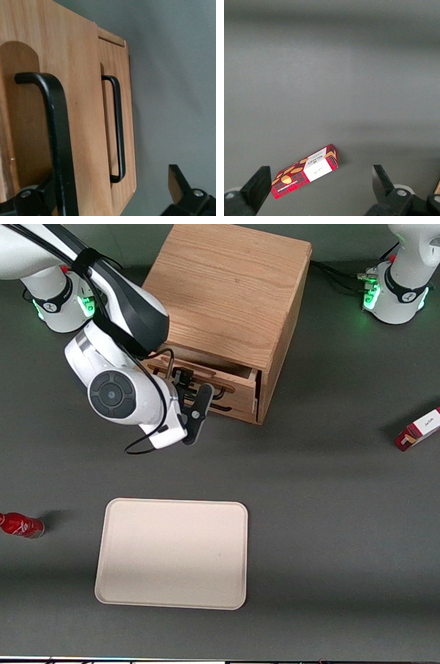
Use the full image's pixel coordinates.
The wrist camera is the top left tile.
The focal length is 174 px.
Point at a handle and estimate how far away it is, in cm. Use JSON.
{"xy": [54, 135], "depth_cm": 11.5}
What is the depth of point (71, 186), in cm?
12.7
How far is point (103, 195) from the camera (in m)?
0.224
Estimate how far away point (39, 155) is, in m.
0.143
